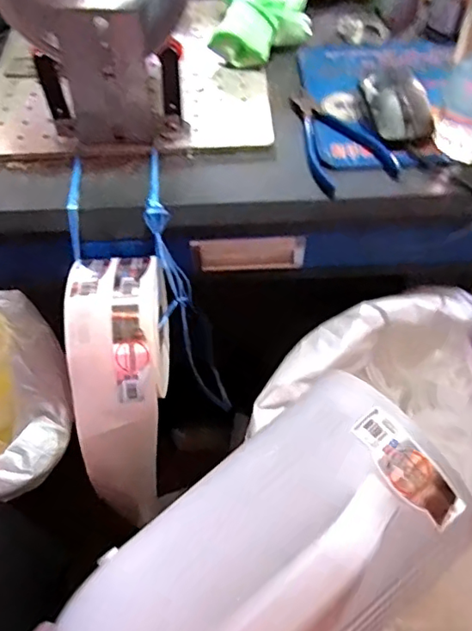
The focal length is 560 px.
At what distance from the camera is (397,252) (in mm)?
540

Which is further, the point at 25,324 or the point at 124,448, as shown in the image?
the point at 25,324

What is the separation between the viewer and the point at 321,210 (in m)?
0.502

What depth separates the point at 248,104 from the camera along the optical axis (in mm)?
571

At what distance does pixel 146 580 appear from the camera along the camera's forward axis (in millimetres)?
373

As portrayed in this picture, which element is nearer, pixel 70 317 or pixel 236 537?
pixel 236 537

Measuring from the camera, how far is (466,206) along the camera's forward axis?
49.5 cm

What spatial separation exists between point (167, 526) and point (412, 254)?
0.337 meters

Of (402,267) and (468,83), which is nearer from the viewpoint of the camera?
(468,83)

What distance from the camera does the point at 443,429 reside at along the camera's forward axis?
57.9 centimetres

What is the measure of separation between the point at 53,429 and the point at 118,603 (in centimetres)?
33.8

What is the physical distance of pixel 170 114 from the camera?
51.9 cm

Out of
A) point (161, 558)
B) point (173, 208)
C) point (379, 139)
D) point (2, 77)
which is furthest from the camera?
point (2, 77)

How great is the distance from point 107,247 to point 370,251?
0.815 feet

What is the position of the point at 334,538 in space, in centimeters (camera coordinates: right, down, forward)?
(5.4, 12.3, 30.8)

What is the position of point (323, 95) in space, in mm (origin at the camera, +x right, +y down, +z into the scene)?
(92, -230, 582)

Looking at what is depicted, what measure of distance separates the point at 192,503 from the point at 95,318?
0.163m

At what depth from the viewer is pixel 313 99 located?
0.575 meters

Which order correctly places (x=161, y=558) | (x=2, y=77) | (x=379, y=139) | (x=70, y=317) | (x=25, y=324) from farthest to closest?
(x=25, y=324) > (x=2, y=77) > (x=379, y=139) > (x=70, y=317) > (x=161, y=558)

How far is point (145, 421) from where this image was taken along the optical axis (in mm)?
492

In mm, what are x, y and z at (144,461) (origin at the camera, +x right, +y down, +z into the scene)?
(-86, 137, 520)

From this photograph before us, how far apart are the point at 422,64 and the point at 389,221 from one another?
0.804 ft

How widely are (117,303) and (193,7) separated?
1.379ft
